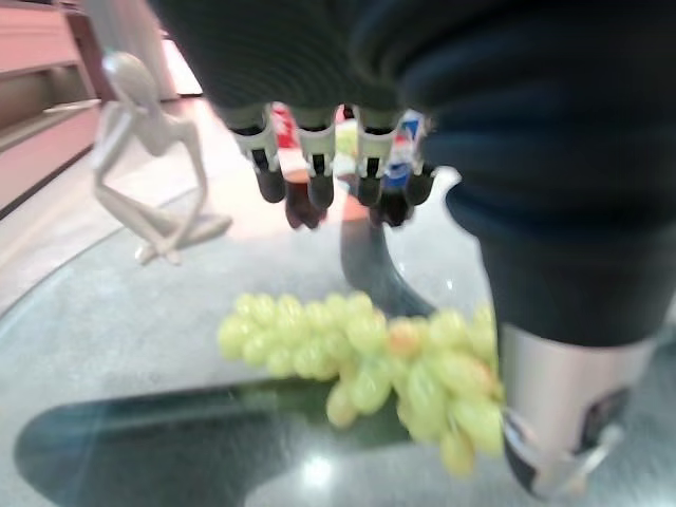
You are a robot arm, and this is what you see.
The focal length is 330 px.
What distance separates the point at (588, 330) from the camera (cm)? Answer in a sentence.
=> The point at (588, 330) lies at roughly 5.9 cm from the camera.
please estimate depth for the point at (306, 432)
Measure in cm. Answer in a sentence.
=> From where the picture was taken, the point at (306, 432) is about 23.1 cm away.
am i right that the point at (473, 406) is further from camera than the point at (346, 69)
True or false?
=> True
